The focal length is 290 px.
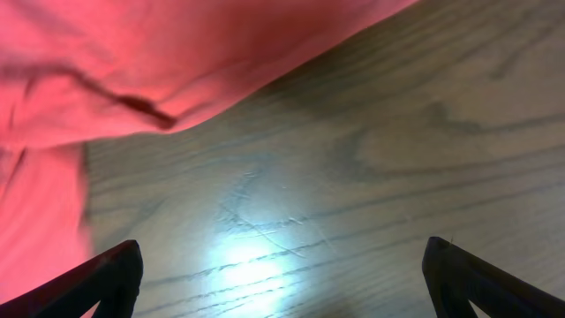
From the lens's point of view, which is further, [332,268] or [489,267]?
[332,268]

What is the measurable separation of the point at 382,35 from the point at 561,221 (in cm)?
19.3

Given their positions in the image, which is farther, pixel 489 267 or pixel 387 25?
pixel 387 25

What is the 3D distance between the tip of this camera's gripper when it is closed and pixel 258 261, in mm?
132

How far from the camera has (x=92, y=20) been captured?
20.0cm

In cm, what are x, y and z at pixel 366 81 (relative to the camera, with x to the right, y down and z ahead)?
(6.2, -5.4, 20.4)

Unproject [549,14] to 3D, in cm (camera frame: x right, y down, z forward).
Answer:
(18.8, -10.0, 19.9)

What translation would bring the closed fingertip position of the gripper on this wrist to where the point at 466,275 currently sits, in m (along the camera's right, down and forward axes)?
(0.049, -0.004, -0.021)

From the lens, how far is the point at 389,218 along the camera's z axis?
0.703 ft

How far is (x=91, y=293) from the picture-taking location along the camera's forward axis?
0.071 metres

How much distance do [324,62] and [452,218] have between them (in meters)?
0.150

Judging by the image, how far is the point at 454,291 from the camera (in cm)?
8.2

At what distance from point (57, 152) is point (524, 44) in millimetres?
347

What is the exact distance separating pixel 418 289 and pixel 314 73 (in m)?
0.182

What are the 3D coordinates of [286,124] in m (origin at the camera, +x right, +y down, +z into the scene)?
(0.005, -0.024, 0.208)

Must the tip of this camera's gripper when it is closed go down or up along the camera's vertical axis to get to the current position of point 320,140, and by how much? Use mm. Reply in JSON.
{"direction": "up", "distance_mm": 47}

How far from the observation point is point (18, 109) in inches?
8.16

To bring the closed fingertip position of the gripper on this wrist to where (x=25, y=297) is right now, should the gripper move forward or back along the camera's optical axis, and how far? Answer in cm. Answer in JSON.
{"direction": "back", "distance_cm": 3.4}

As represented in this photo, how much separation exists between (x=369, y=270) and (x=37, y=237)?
25.6cm

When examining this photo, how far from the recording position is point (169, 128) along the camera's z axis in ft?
0.684

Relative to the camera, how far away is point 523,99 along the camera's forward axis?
20.5cm

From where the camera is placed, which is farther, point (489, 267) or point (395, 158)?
point (395, 158)

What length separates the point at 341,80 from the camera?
20.4 cm

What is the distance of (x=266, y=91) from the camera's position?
20.5cm

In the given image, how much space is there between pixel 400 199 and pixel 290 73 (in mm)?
122
